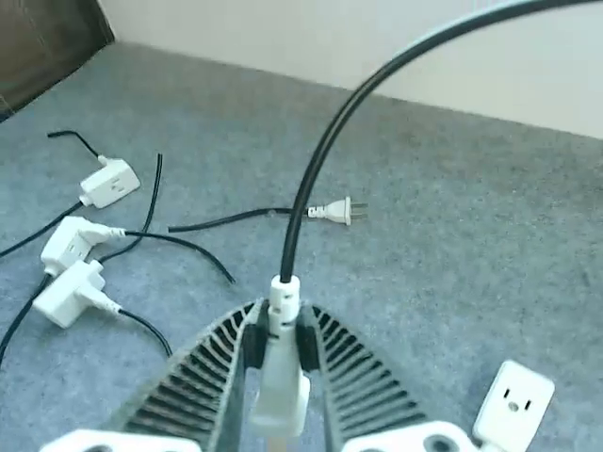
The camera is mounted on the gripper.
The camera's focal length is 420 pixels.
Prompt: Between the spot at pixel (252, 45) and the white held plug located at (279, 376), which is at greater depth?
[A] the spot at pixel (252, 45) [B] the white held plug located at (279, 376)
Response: [A]

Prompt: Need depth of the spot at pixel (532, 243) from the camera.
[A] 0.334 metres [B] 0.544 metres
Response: [A]

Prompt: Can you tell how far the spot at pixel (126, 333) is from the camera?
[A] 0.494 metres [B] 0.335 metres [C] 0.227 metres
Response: [B]

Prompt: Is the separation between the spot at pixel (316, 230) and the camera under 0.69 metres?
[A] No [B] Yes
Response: [B]

